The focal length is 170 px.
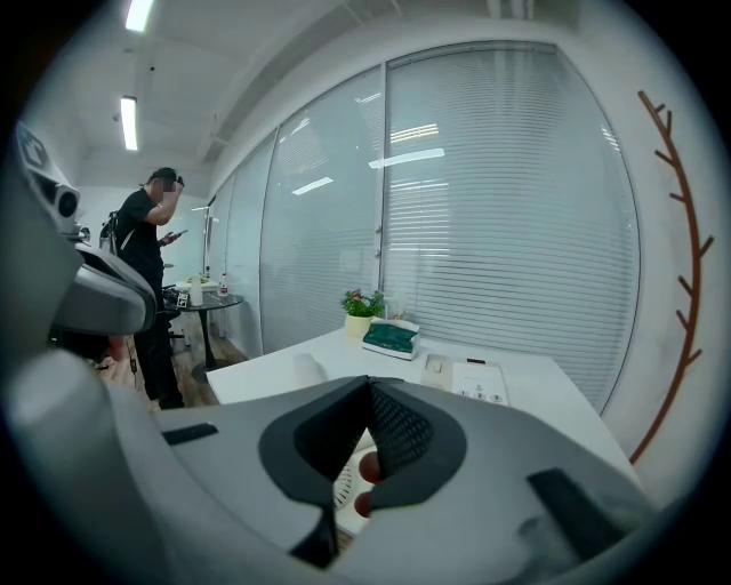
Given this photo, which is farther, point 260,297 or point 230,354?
point 230,354

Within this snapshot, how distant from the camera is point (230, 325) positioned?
6.235 feet

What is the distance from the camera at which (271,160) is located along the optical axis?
1194mm

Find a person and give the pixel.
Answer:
[150, 274]

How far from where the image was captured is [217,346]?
1.775m

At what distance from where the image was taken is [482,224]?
1.714ft

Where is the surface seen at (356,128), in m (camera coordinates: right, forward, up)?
(-0.048, 0.741, 0.879)

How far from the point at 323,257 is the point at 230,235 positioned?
5.724 ft

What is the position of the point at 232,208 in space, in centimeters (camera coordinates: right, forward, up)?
(-167.2, 172.4, 100.7)

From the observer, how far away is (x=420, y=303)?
2.176ft

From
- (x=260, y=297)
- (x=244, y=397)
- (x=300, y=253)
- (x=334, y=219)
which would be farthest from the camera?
(x=260, y=297)

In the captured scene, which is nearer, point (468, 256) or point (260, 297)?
point (468, 256)

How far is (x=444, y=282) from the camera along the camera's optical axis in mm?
609

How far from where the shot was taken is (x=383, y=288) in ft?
2.440

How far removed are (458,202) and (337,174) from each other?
64.0cm

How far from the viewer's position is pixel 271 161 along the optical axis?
3.923 ft

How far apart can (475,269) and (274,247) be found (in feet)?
4.109

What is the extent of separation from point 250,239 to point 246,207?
1.385ft
